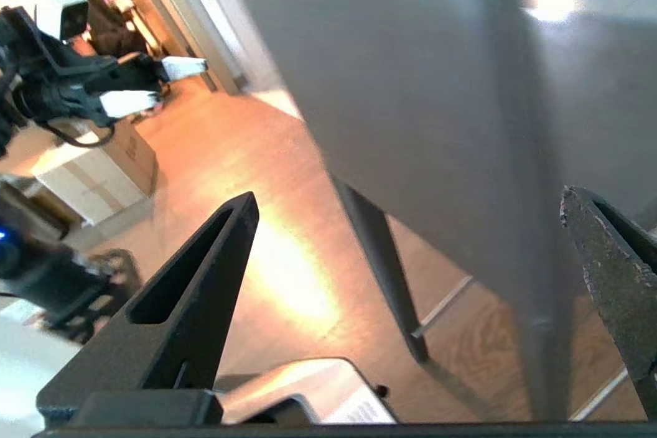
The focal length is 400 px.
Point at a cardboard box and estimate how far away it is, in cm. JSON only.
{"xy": [101, 177], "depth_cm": 171.5}
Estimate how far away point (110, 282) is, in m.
0.600
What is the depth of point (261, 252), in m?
1.334
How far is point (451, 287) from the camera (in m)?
0.978
